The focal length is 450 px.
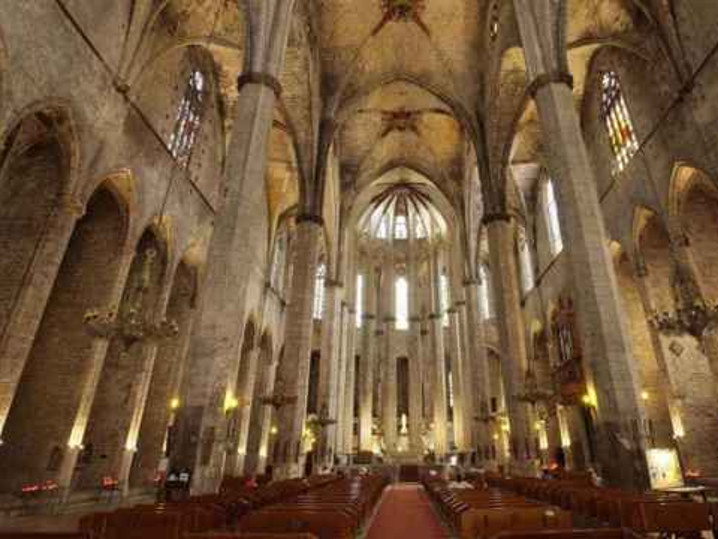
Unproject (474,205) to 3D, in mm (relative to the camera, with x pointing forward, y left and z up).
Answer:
(27725, -7336, 3999)

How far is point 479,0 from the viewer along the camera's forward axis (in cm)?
2005

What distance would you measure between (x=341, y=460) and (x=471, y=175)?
18999mm

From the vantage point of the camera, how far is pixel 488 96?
67.9 ft

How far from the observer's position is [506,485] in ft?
36.6

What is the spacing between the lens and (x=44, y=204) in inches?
513

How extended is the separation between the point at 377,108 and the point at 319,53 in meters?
6.09

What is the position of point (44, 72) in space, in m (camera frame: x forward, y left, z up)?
(10.81, 6.92, 4.37)

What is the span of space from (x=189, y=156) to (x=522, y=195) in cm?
1651

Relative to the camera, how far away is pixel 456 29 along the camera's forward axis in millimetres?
21320

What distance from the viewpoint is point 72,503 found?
1265cm

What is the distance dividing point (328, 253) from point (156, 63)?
544 inches

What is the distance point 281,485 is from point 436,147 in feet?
76.1

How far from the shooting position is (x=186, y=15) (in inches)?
632

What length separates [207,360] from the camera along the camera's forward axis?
30.1 ft

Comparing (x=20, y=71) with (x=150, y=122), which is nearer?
(x=20, y=71)

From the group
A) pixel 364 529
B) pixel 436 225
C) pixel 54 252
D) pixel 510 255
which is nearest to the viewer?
pixel 364 529

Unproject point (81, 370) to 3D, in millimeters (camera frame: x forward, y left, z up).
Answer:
(14163, 8059, -2963)

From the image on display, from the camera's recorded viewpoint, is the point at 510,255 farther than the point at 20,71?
Yes

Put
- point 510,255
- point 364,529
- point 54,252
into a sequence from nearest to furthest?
point 364,529 → point 54,252 → point 510,255

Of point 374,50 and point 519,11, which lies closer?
point 519,11

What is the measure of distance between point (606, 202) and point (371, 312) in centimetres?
2136

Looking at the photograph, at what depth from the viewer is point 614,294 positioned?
8.73 meters
